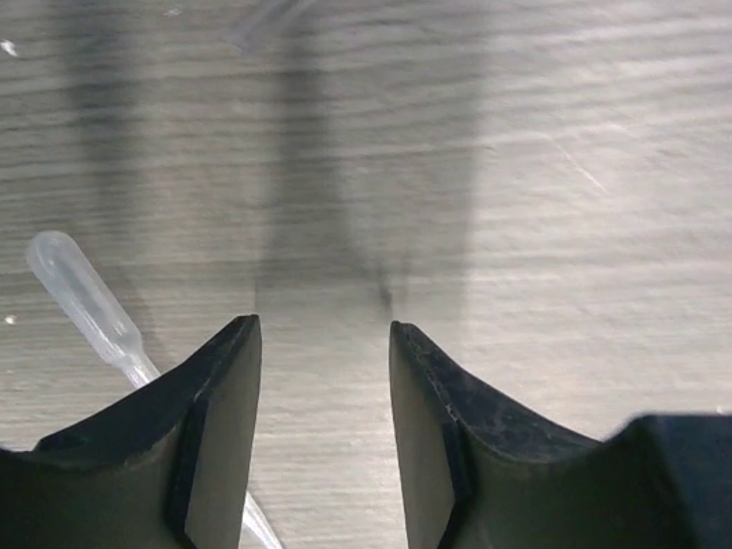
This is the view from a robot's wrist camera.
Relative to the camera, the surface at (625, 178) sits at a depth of 14.1 centimeters.
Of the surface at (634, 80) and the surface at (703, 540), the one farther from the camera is the surface at (634, 80).
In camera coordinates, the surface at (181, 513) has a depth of 7.2 centimeters.
